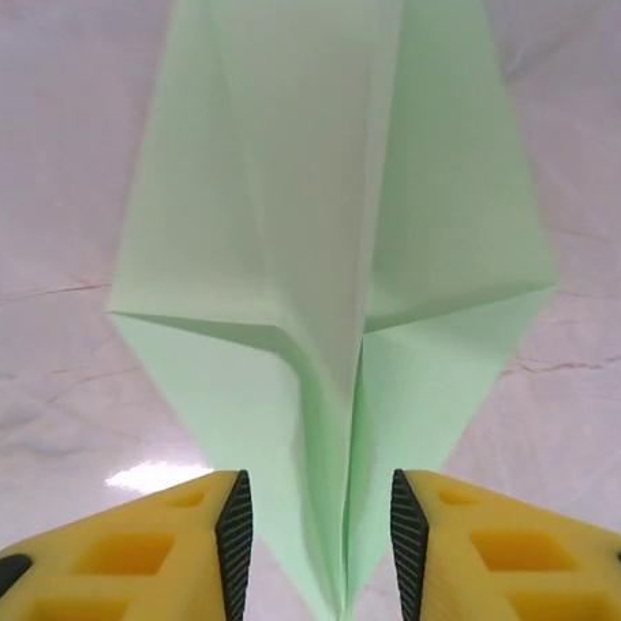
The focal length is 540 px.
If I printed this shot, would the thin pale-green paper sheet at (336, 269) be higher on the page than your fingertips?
yes
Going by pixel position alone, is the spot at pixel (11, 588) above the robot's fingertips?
no
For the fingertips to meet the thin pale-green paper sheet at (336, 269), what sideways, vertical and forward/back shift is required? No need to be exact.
0 inches to the right, 0 inches up, 3 inches forward
